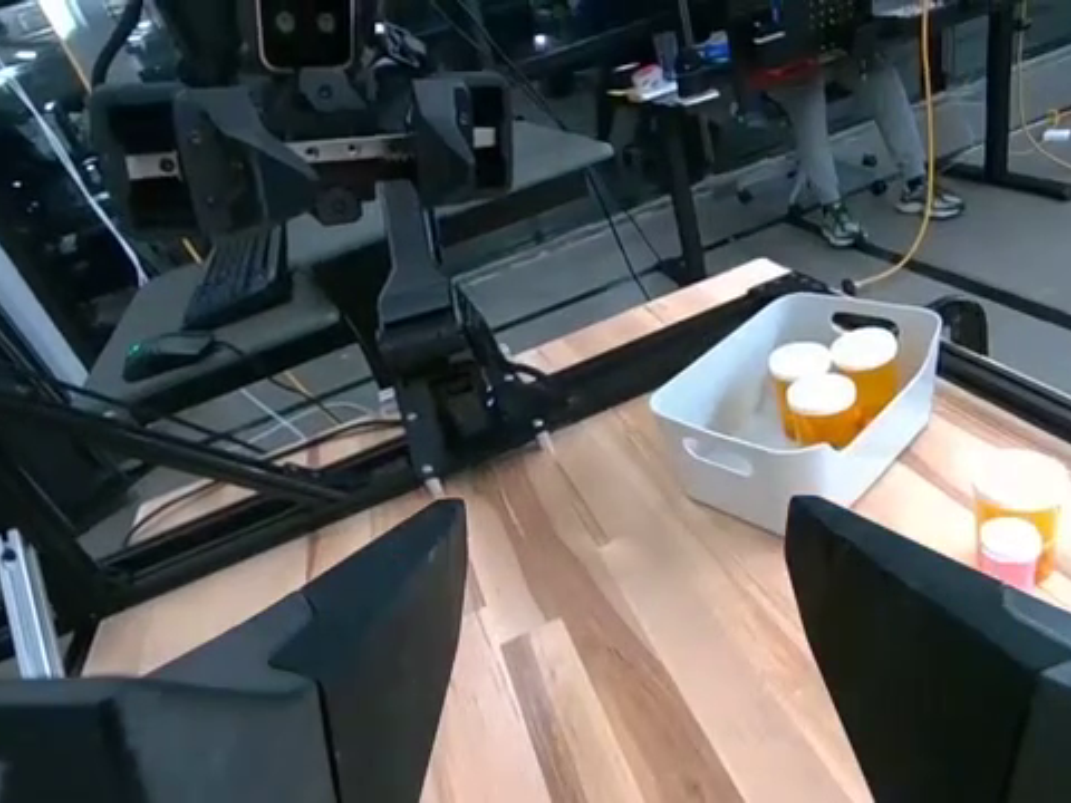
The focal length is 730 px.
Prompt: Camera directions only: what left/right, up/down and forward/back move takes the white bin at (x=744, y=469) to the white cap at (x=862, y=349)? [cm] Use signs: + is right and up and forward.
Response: [10, 8, 6]

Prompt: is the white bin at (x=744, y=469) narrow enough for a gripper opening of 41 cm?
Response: yes

